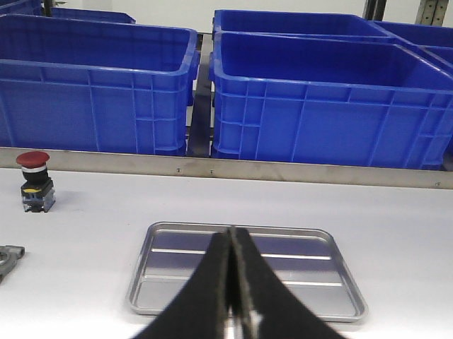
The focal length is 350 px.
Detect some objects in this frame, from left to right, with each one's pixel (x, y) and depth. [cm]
1. black and red cylinder: [37, 193]; 45.9 cm
2. gray metal part: [61, 160]; 58.8 cm
3. blue plastic bin: [65, 84]; 52.9 cm
4. blue plastic bin: [277, 98]; 54.4 cm
5. blue plastic bin: [306, 25]; 109.1 cm
6. silver metal tray: [310, 263]; 41.4 cm

